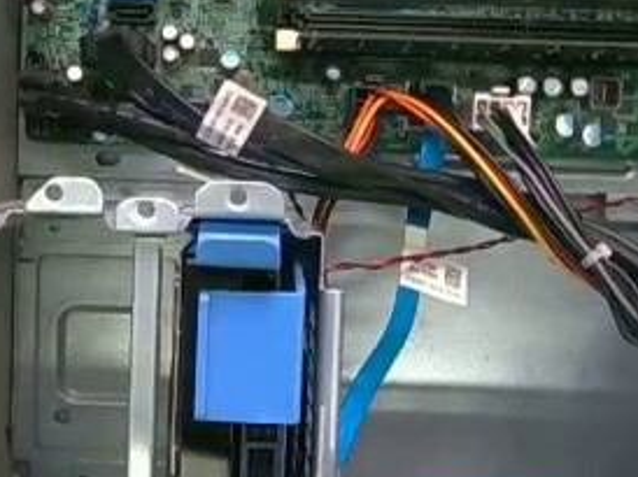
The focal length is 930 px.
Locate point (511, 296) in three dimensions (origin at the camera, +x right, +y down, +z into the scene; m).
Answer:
(0.070, 0.021, 0.351)

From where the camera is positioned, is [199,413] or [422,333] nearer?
[199,413]

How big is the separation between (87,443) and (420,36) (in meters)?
0.186

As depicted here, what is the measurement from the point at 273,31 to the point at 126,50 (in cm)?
6.7

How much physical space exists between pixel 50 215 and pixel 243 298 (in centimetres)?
4.2

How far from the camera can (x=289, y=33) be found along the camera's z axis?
0.296m

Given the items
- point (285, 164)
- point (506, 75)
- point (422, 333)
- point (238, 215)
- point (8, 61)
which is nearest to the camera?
point (238, 215)

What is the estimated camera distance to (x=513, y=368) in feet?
1.156

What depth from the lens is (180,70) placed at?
31.4cm

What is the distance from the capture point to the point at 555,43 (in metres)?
0.300

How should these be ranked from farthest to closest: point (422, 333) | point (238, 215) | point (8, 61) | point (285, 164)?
point (422, 333) → point (8, 61) → point (285, 164) → point (238, 215)

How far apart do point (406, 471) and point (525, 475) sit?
0.044m

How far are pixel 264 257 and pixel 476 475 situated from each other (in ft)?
0.677

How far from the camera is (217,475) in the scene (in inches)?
7.45

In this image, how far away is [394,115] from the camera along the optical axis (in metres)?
0.317

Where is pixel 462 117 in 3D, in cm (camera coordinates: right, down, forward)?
(4.7, -4.0, 31.2)

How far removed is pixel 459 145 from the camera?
0.915 ft

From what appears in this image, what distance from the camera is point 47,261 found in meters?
0.329

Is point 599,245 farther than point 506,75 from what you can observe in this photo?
No

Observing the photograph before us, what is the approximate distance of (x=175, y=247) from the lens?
7.52 inches

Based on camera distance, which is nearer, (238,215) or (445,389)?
(238,215)

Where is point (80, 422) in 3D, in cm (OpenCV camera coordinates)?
(-8.8, 6.7, 33.3)

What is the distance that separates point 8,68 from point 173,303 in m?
0.145
